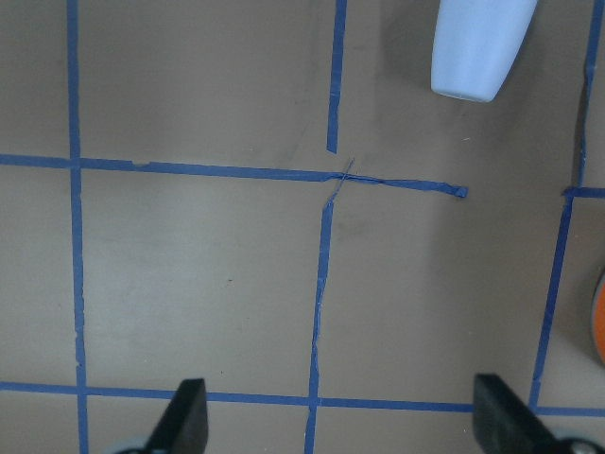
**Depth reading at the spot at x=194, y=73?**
~0.401 m

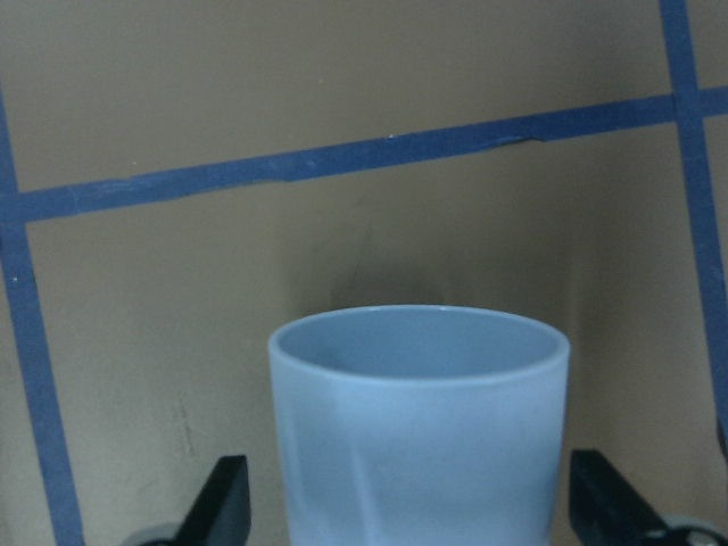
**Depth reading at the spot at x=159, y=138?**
~0.173 m

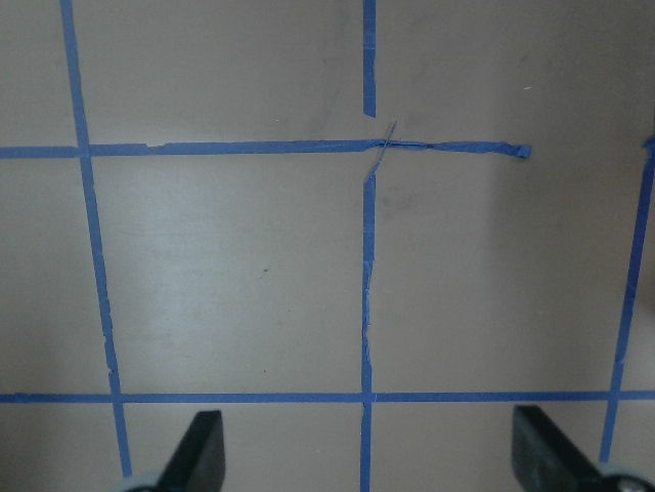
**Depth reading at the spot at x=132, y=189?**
~0.412 m

